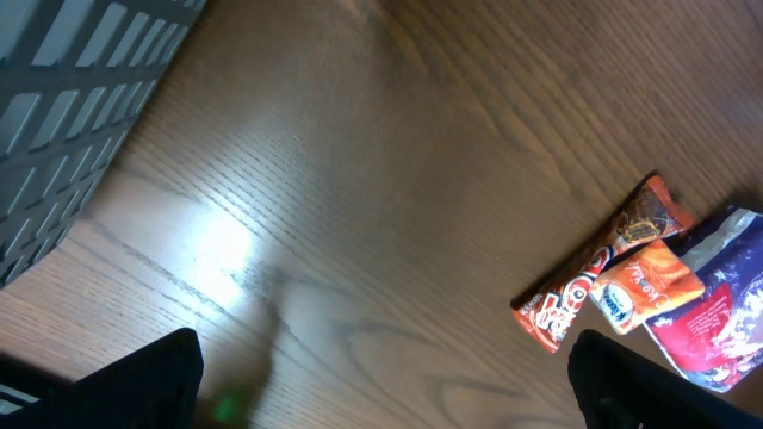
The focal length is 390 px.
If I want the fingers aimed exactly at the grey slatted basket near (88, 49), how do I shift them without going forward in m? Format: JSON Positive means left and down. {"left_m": 0.104, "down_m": -0.065}
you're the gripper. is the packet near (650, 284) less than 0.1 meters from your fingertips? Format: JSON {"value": false}
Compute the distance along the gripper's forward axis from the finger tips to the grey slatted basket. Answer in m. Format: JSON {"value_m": 0.077}
